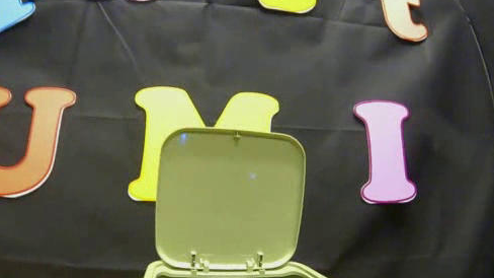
Q1. Please report the distance between the lens and the lid. Tell me briefly.
A1. 382 mm.

Q2. The lid: how wide? Answer in a sentence.
A2. I'd say 176 mm.

